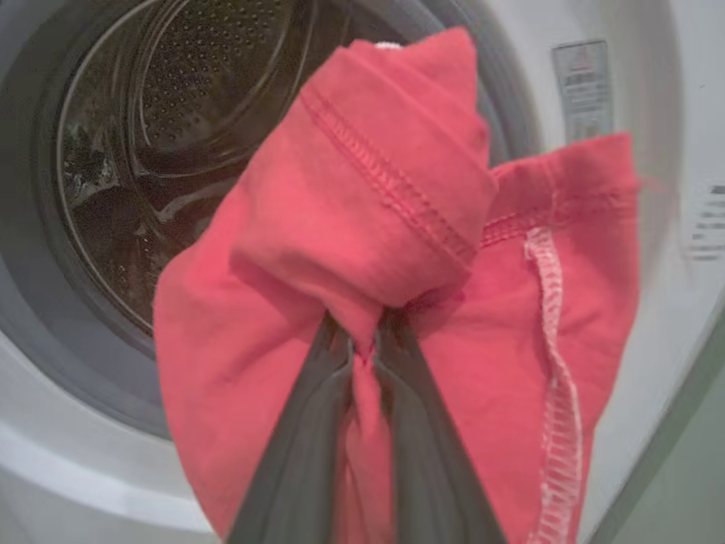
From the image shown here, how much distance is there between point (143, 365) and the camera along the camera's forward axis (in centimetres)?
30.1

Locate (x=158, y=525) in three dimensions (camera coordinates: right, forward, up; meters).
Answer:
(-0.170, 0.315, -0.212)

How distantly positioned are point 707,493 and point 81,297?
59.5 centimetres

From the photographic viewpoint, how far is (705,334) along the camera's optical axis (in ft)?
0.816

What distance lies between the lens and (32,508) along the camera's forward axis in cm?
30.2

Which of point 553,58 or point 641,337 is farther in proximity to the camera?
point 641,337

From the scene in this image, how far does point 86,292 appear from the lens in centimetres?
28.5

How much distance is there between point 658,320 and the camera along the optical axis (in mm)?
226

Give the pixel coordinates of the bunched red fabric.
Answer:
(378, 197)

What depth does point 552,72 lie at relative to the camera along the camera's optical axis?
17.1cm

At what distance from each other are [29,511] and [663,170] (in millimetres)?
514

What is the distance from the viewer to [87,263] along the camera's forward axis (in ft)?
0.972

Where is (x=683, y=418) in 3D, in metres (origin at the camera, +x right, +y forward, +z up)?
(0.263, 0.290, -0.121)

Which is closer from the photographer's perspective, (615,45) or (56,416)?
(615,45)

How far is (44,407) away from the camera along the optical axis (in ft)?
0.880

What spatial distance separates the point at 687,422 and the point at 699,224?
0.196m

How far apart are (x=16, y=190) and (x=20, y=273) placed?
51mm

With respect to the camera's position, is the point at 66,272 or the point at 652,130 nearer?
the point at 652,130
